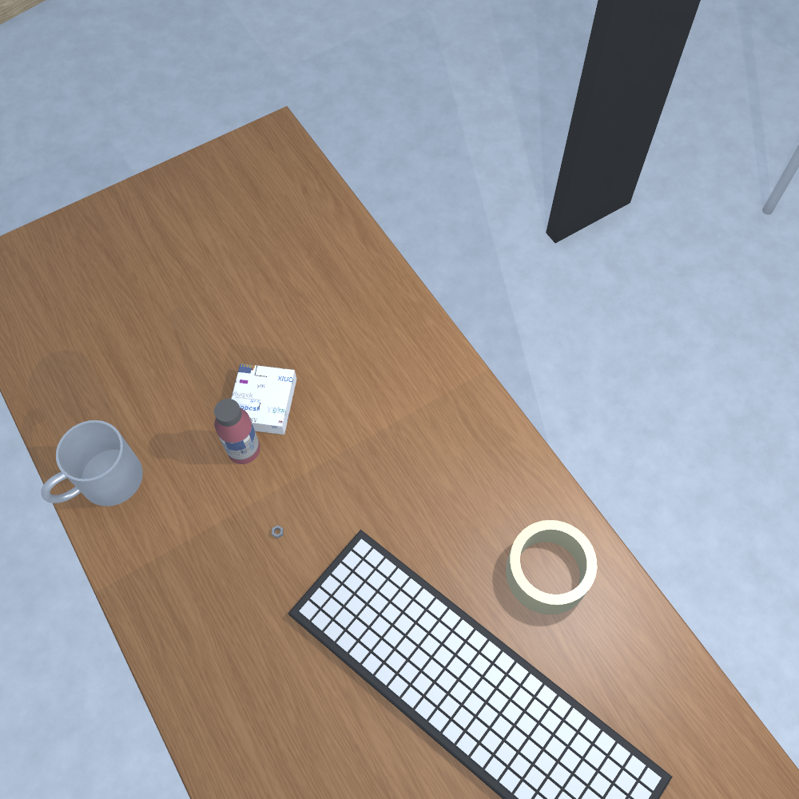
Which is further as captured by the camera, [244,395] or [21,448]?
[21,448]

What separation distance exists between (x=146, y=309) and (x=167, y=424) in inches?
7.26

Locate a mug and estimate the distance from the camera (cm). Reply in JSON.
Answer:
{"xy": [93, 459], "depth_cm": 109.4}

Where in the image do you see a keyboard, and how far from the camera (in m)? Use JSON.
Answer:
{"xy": [467, 685], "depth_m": 0.953}

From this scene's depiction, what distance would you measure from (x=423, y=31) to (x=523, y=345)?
3.929 ft

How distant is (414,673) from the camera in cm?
95.9

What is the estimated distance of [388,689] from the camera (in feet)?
3.130

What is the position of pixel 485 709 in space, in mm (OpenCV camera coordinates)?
(94, 338, 941)

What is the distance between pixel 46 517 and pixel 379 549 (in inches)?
51.37

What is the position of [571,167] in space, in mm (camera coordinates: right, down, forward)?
(424, -571, 2119)

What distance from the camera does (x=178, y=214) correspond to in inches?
50.22

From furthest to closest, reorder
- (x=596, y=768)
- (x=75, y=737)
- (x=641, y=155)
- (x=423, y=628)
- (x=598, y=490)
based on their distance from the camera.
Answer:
(x=641, y=155)
(x=598, y=490)
(x=75, y=737)
(x=423, y=628)
(x=596, y=768)

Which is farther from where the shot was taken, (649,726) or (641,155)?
(641,155)

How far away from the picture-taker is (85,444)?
106.4cm

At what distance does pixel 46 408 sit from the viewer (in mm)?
1132

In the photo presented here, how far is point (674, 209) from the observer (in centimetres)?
243.5

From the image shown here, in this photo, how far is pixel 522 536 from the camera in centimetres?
99.7

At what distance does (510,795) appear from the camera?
905mm

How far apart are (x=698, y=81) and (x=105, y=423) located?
2.303m
